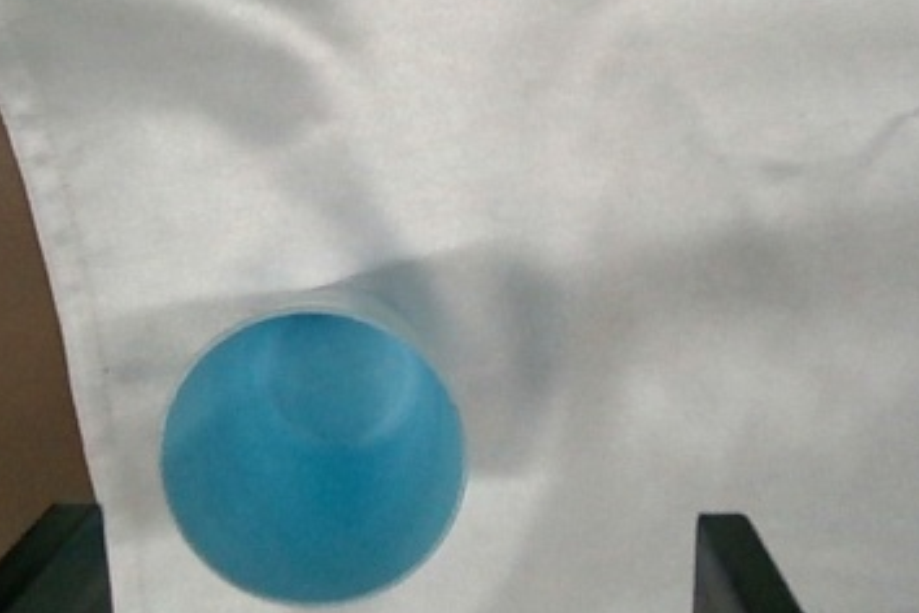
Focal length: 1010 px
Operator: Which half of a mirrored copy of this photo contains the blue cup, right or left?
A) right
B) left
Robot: A)
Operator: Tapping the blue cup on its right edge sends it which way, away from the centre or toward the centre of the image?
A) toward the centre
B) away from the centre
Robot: B)
